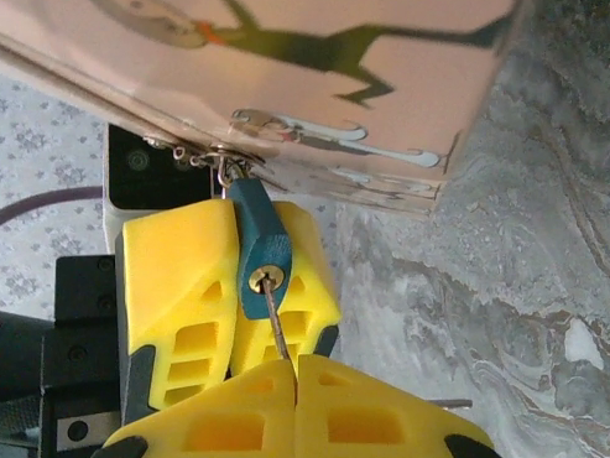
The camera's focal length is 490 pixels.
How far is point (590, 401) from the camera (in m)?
0.182
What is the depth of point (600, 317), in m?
0.177
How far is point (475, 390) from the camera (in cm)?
27.6
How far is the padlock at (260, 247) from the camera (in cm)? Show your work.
True size ≈ 1.0 cm
Endpoints: (241, 250), (291, 243)
Size in the image = sqrt((291 - 241)^2 + (250 - 243)^2) = 50 px
Distance from the camera = focal length * true size / size in the image = 490 * 1.0 / 50 = 9.8 cm
